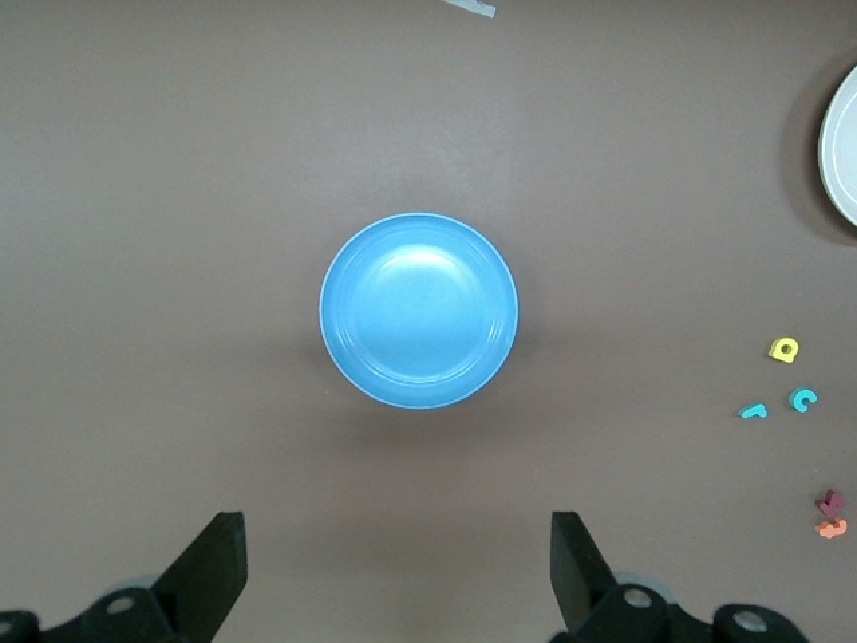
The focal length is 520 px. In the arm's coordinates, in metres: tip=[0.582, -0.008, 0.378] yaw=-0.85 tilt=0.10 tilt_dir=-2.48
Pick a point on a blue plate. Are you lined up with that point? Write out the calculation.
Blue plate: at (418, 308)
Where the gripper would land: (424, 317)
Offset right in the image ≈ -0.007 m
Offset up in the image ≈ 0.009 m
Image right, in the arm's axes = (cos(yaw), sin(yaw)) = (cos(-0.85), sin(-0.85)) = (0.660, -0.751)
Image up, in the arm's axes = (-sin(yaw), cos(yaw)) = (0.751, 0.660)
Move = offset right × image right + offset up × image up = -0.007 × (0.660, -0.751) + 0.009 × (0.751, 0.660) = (0.002, 0.011) m
Goal = tip + move = (0.582, -0.008) + (0.002, 0.011) = (0.584, 0.003) m
Distance to move = √(0.002² + 0.011²) = 0.011 m
Lined up (within 0.02 m)? 0.011 < 0.02, so yes
